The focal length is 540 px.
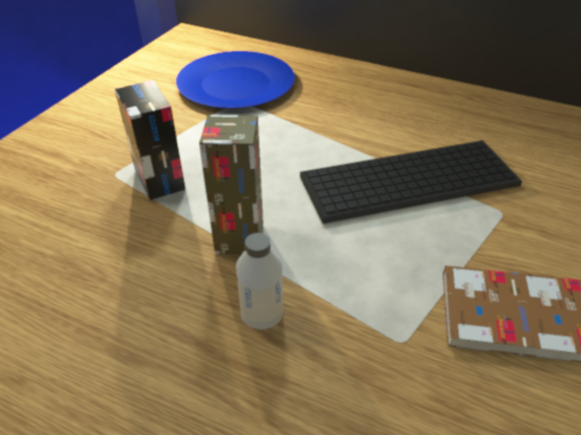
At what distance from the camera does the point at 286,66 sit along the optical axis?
1.230m

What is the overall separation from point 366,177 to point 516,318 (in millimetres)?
346

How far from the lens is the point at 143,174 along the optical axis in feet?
2.842

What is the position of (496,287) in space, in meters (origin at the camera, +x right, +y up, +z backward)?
(0.282, -0.096, -0.733)

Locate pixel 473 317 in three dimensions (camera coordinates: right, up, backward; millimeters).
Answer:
(239, -131, -694)

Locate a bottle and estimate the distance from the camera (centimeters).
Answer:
(259, 283), 64.3 centimeters

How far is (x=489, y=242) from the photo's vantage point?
828 mm

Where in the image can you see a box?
(152, 138)

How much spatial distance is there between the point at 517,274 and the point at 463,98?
0.528 metres

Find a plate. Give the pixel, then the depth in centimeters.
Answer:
(235, 78), 121.3 centimeters

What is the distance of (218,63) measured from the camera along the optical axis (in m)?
1.256

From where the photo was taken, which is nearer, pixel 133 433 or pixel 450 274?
pixel 133 433

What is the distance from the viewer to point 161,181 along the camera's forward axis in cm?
89.0

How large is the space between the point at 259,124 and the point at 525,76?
564mm

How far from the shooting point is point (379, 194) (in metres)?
0.888

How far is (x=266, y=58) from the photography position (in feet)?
4.147

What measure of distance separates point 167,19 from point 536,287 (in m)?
1.772

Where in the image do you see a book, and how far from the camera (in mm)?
(520, 314), 697 mm

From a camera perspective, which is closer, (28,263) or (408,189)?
(28,263)

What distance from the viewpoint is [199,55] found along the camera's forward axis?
1.311 metres
